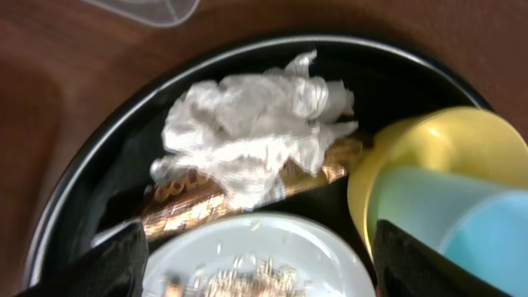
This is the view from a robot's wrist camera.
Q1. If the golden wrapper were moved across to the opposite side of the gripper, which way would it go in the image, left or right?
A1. Right.

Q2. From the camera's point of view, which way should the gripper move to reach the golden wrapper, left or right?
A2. Left.

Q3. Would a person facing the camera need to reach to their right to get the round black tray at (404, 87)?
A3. No.

